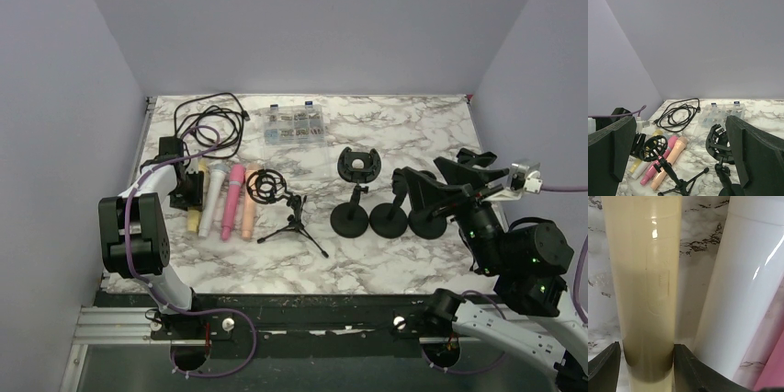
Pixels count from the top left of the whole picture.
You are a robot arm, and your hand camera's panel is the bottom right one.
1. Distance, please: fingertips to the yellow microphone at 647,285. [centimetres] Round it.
6 cm
